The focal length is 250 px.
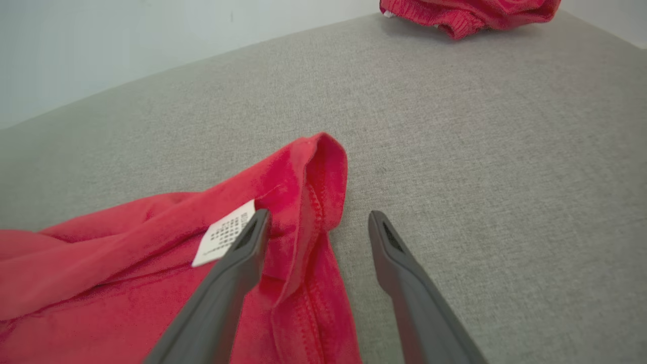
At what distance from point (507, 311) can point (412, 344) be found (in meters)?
0.08

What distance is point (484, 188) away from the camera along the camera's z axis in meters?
0.14

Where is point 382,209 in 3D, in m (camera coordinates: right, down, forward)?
(0.034, 0.016, 0.144)

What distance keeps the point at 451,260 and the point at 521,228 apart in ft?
0.14

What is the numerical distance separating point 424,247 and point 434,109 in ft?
0.35

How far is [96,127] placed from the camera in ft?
0.93

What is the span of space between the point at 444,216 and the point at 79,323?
20.2 cm

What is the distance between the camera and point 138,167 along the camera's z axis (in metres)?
0.21

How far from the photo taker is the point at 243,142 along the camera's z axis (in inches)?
7.89

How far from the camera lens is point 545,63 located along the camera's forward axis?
199 mm

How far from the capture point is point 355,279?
12.6 centimetres

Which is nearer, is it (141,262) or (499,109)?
(141,262)

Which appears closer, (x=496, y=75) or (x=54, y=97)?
(x=496, y=75)

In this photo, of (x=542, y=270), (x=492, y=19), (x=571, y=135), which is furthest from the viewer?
(x=492, y=19)

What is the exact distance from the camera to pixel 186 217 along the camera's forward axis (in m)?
0.13

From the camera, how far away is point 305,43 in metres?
0.30

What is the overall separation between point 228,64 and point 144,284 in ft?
0.88

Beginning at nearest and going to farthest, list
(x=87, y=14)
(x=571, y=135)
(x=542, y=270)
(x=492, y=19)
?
1. (x=542, y=270)
2. (x=571, y=135)
3. (x=492, y=19)
4. (x=87, y=14)

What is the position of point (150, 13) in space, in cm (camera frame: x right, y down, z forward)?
(-34.1, -33.3, 47.8)

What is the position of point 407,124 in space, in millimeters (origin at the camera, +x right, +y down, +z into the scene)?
(60, -41, 179)

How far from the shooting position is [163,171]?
0.20 m

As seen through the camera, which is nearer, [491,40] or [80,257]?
[80,257]

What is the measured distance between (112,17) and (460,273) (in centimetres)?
70.4
